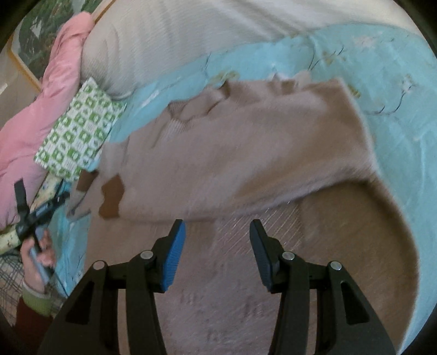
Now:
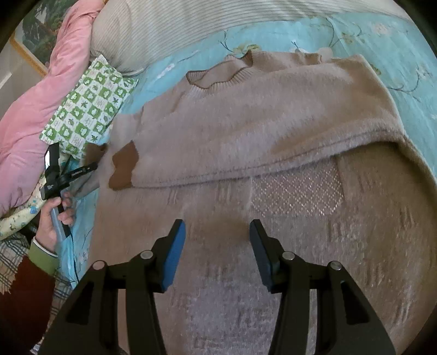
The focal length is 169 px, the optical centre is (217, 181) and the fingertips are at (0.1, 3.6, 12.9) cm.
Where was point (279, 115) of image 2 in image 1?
[247, 155]
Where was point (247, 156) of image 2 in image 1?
[214, 199]
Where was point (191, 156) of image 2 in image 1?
[167, 195]
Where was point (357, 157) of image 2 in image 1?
[319, 198]
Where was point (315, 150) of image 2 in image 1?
[276, 194]
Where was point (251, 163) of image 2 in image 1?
[217, 206]
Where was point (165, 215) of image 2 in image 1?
[147, 247]
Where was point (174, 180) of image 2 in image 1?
[154, 216]
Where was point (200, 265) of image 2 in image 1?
[175, 292]
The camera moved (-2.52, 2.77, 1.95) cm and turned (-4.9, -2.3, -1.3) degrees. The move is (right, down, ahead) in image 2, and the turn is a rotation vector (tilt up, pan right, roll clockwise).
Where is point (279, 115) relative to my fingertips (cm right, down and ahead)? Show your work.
Match in image 1: (247, 155)
Lens distortion: too large to triangulate
Depth ~ 16.9 cm
Right of the camera ~ 6.9 cm
Down from the camera ~ -7.4 cm
From the fingertips = (right, down, depth) - fingertips = (6.9, -7.4, 16.9) - (0.1, 3.6, 12.9) = (6.8, -11.0, 4.0) cm
Would the fingertips close on that exact spot? no
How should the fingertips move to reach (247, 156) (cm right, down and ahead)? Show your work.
Match in image 1: (214, 199)
Lens distortion: small
Corrected for the turn = (214, 199) rotated by (4.9, 2.3, 1.3) degrees = (221, 184)
Shift in y = 184 - 156 = 28 px
Pixels from centre = 184 - 181 = 3 px
Depth = (focal length * move down - pixels from centre * move ahead) / shift = (169 * 2.77 - 3 * 1.95) / 28 = (468.13 - 5.85) / 28 = 462.28 / 28 = 16.5 cm
Right of the camera = (x - centre x) * depth / focal length = (247 - 217) * 16.5 / 169 = 2.9 cm
Down from the camera = (y - centre y) * depth / focal length = (156 - 181) * 16.5 / 169 = -2.4 cm
From the fingertips = (right, down, depth) - fingertips = (2.9, -2.4, 16.5) - (0.1, 3.6, 12.9) = (2.8, -6.0, 3.6) cm
Would the fingertips close on that exact spot? no
